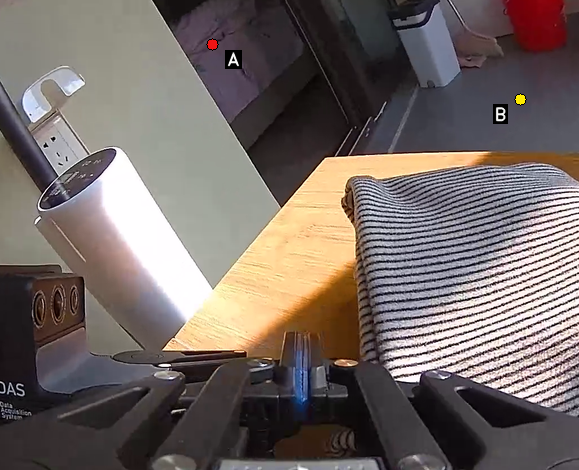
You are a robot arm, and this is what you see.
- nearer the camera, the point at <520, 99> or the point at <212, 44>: The point at <520, 99>.
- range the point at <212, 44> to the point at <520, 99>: 132.3 centimetres.
